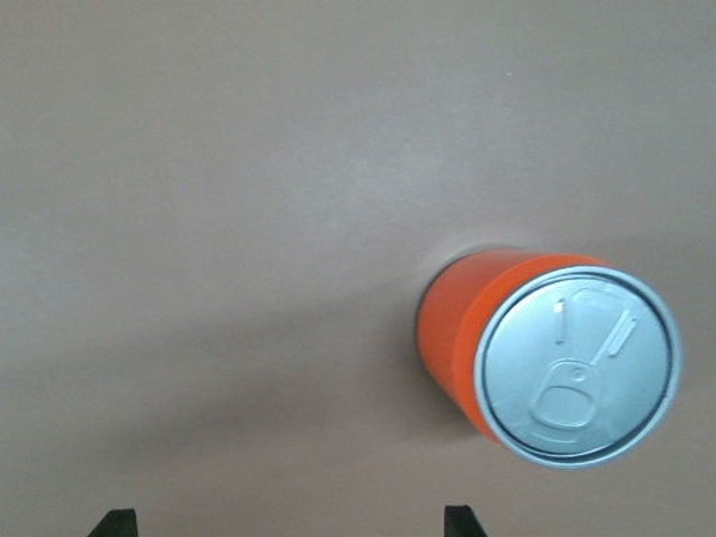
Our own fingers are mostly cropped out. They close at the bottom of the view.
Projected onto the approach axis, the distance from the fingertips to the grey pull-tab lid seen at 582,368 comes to 25.0 centimeters.
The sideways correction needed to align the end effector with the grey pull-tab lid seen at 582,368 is 21.8 centimeters to the right.
